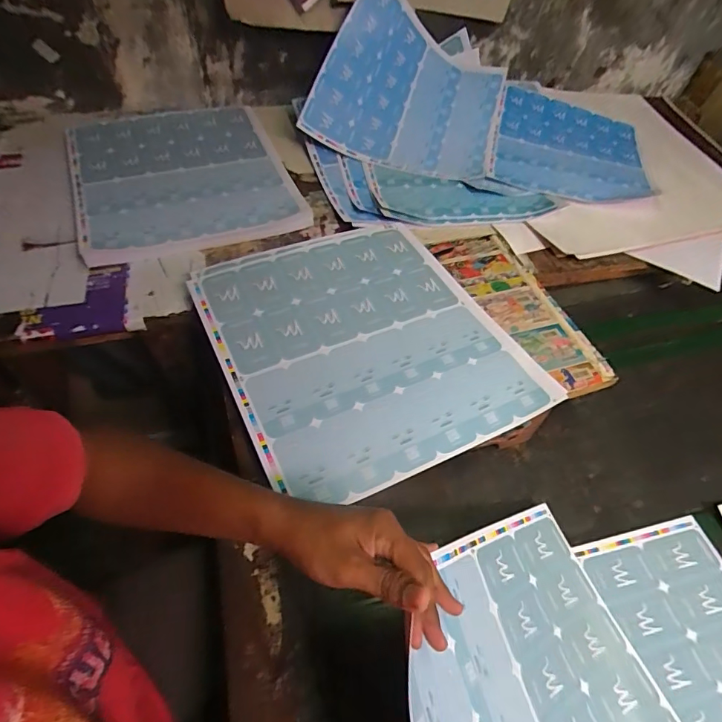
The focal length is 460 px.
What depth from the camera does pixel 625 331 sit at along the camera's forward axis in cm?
85.1

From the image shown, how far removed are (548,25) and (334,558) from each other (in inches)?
48.54

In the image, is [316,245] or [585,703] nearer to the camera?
[585,703]

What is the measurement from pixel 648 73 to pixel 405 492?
1305mm

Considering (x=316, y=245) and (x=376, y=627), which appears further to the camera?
(x=316, y=245)

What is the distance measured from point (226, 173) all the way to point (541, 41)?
2.644 ft

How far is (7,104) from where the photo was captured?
988 mm

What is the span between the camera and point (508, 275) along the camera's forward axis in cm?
74.7

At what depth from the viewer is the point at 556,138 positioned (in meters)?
1.063

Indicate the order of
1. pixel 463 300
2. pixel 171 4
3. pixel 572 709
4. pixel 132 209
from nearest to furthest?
pixel 572 709
pixel 463 300
pixel 132 209
pixel 171 4

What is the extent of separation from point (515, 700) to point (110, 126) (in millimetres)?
1141

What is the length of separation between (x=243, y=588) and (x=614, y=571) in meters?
0.469

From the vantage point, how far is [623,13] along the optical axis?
42.19 inches

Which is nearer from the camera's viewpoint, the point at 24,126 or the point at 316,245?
the point at 316,245

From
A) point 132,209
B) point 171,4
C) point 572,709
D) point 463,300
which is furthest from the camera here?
point 171,4

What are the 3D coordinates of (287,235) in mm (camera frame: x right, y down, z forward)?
(-127, -219, 805)

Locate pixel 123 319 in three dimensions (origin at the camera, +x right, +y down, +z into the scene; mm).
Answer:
(-341, -59, 666)

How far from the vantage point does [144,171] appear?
85.9 cm

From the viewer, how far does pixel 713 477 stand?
2.252 ft

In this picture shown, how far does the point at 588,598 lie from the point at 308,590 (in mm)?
339

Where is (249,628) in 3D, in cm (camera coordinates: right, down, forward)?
(-12.5, 30.1, 52.1)

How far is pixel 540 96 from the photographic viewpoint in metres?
1.124

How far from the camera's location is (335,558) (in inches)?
13.19
